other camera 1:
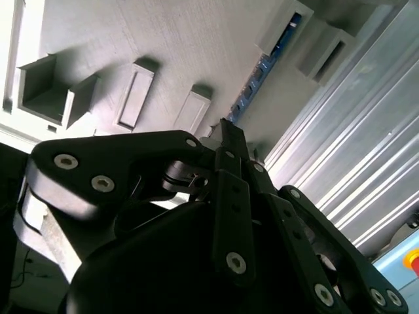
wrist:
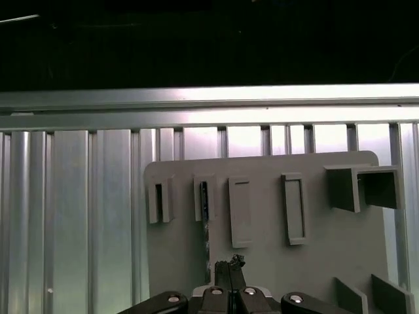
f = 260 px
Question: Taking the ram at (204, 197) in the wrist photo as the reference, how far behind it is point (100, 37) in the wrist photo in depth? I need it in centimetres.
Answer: 76.7

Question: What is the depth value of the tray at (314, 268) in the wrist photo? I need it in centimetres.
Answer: 22.4

